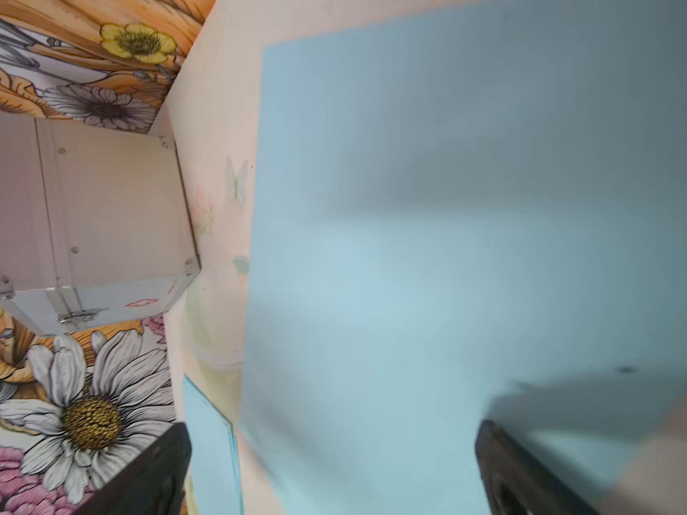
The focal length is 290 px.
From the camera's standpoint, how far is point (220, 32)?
0.24m

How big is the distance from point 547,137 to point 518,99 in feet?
0.05

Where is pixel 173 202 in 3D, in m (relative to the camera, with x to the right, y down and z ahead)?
(-0.203, -0.061, 0.337)

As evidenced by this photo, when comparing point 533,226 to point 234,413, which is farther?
point 234,413

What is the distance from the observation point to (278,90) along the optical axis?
0.18m

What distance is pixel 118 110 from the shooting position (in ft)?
1.25

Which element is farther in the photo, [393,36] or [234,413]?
[234,413]

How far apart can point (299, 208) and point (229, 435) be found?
31.4 centimetres

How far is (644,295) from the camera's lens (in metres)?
0.07

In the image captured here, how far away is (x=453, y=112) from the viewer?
0.10m

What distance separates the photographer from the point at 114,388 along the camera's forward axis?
55.6 cm

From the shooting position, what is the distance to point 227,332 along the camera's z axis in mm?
304

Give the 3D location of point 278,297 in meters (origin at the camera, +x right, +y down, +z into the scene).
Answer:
(-0.047, 0.027, 0.205)

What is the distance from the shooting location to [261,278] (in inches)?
8.87

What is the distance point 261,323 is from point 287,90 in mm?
160

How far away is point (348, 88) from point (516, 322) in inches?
4.53

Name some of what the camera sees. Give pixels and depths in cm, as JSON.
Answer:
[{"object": "light blue sheet", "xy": [462, 267], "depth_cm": 10.4}]

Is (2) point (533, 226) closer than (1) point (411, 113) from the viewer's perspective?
Yes
